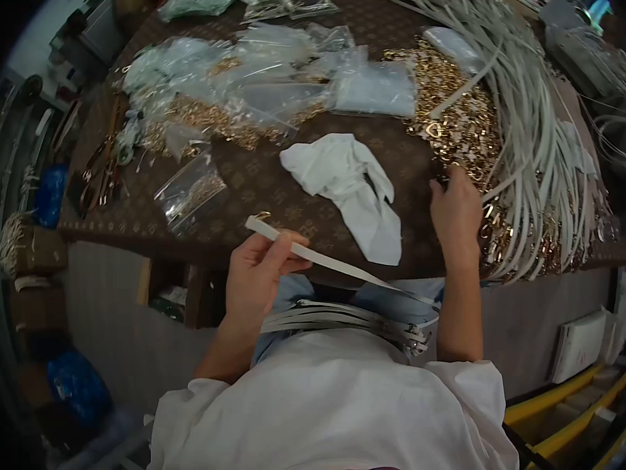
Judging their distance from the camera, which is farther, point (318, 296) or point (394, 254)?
point (318, 296)

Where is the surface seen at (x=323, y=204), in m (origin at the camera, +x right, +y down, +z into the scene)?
(0.014, -0.044, 0.341)

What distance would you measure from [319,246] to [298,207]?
0.211 ft

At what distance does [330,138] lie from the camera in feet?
1.092

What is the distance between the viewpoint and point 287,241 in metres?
0.244

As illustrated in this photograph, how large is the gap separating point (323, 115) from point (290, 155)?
0.336ft

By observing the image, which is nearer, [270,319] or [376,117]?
[376,117]

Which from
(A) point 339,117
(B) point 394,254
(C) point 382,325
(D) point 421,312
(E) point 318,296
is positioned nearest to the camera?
(B) point 394,254

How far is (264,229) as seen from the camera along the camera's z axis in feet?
0.806

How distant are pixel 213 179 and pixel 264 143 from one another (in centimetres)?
10.0

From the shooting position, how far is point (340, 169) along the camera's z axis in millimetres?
322

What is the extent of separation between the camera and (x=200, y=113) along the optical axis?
1.180 ft

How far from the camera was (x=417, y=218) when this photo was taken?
324 millimetres

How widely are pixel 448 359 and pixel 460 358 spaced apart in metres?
0.020

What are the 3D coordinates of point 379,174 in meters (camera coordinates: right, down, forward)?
(0.095, -0.086, 0.327)

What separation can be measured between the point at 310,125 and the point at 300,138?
29mm

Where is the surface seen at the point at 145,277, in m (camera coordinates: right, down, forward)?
(-0.812, 0.198, 0.936)

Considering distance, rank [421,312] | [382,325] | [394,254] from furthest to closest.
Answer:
[421,312], [382,325], [394,254]

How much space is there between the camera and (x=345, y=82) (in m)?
0.334

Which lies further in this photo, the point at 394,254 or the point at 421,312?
the point at 421,312

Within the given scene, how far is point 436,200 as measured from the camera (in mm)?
288

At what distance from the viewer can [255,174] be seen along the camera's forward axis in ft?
1.177

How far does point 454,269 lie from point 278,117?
332 millimetres
